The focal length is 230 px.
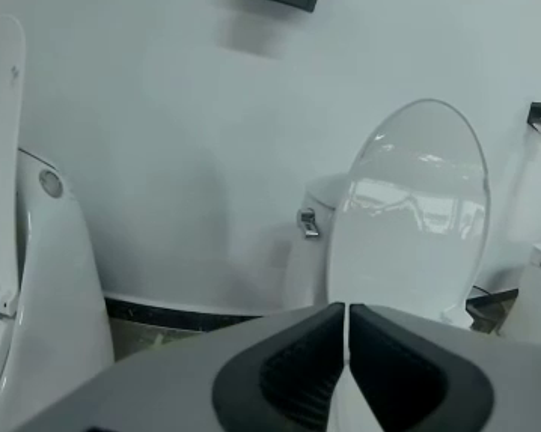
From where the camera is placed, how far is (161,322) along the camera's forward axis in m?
0.77

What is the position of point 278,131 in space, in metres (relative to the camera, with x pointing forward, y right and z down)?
(0.549, 0.013, -0.209)

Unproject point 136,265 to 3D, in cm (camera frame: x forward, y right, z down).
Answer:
(70.4, -42.0, 15.4)

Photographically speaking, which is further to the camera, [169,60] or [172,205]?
[172,205]

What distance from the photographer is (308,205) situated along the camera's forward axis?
1.338 feet

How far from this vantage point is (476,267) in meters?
0.35

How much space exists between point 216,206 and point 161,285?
0.33 metres

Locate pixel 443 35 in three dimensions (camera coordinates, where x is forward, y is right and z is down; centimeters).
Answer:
(41.2, 46.9, -54.0)

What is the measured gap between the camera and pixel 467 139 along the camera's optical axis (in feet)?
1.00

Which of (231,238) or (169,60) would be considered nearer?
(169,60)

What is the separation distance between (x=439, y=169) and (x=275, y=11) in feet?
1.71

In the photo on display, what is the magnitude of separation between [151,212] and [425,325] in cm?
68.6

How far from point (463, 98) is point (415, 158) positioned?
492mm

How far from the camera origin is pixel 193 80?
1.651 feet

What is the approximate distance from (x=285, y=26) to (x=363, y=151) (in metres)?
0.40

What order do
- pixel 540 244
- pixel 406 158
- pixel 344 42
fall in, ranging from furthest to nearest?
pixel 540 244, pixel 344 42, pixel 406 158

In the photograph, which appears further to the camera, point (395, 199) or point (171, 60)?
point (171, 60)

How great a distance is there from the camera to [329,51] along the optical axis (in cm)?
46.5

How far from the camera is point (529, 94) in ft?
1.46

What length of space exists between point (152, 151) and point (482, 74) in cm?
103.2

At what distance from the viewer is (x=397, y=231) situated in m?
0.33

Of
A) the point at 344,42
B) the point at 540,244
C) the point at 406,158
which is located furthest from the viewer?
the point at 540,244

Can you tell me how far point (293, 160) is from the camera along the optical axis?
0.58 metres
